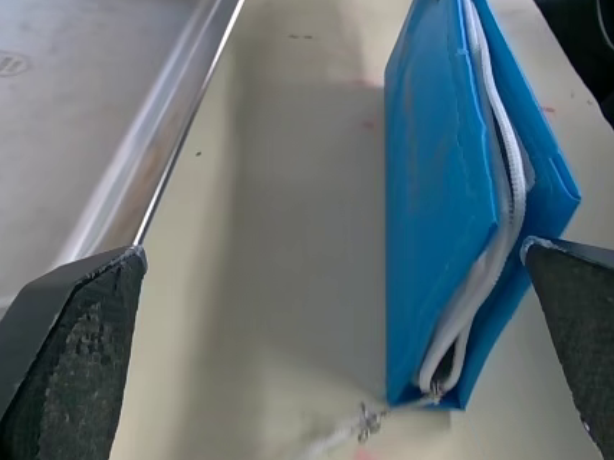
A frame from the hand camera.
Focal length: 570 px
From the lens, point <370, 316> is about 17.8 cm away.
From the camera, point <603, 183> is more distant than point <480, 252> by 13.0 cm.
The segment joining point <476, 209> and point <603, 183> has a length of 16.1 cm.
The range from the camera to point <341, 242> is 19.5 cm.
Point <472, 430> sits 15.8 cm from the camera.
In camera coordinates, point <476, 209> has a depth of 11.3 cm.
